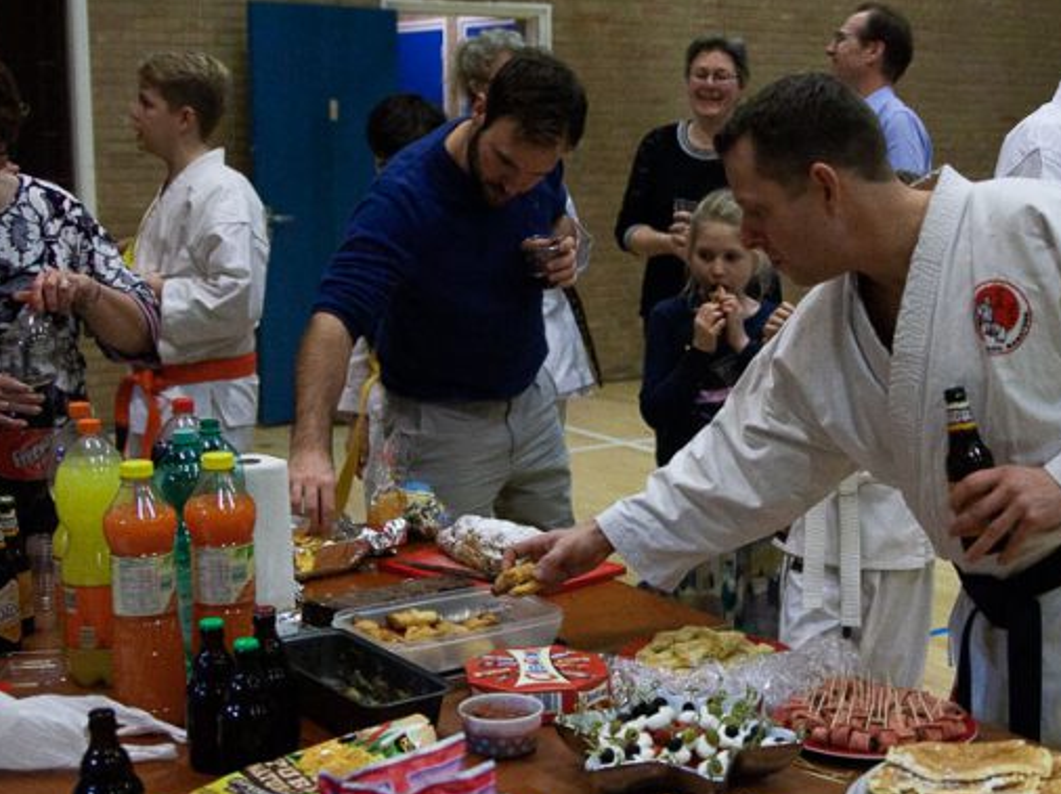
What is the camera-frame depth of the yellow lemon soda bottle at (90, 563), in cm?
230.3
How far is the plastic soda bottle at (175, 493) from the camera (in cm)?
232.0
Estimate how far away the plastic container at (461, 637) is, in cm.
252.3
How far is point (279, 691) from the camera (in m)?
2.016
